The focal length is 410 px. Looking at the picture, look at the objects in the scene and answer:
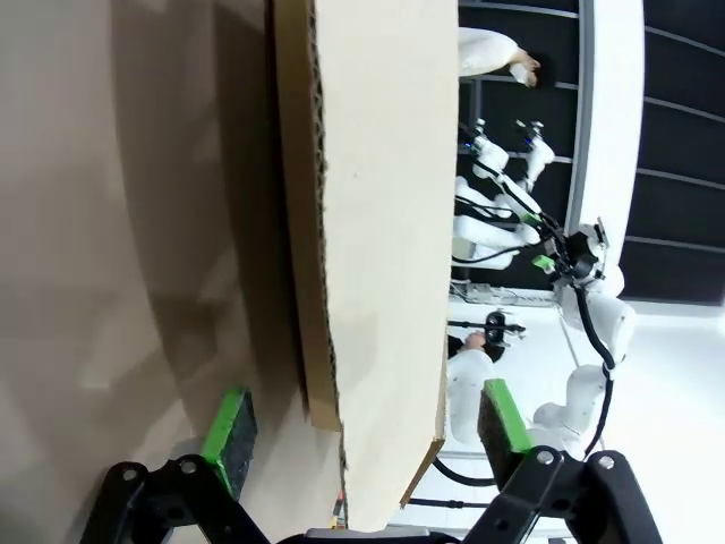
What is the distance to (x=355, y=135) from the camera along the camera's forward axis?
107 mm

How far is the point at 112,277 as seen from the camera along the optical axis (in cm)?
11.0

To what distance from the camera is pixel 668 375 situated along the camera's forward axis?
136.71 inches

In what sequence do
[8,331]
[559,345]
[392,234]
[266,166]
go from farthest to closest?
[559,345], [266,166], [392,234], [8,331]

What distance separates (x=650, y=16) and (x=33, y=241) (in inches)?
213.99

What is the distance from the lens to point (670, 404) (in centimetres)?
312.4

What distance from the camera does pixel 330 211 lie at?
0.337ft

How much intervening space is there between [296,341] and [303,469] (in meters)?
0.112

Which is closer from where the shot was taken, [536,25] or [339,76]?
[339,76]

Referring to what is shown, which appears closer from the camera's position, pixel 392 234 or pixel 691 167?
pixel 392 234

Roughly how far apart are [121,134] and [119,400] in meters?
0.085

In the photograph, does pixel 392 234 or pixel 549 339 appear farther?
pixel 549 339

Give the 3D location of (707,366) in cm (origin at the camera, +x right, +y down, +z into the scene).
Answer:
(400.8, 102.6, 346.8)

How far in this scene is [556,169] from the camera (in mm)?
4301

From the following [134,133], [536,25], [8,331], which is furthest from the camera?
[536,25]

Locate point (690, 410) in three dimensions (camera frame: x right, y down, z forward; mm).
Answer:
(3250, 1313, 2974)

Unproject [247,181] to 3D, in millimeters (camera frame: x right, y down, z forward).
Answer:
(-57, -48, 194)

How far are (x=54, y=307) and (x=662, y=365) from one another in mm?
5031

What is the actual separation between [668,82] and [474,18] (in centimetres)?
243.2

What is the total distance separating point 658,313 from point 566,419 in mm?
5082

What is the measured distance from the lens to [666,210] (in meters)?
4.094

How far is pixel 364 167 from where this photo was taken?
11.5 cm

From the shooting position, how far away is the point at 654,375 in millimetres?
3520
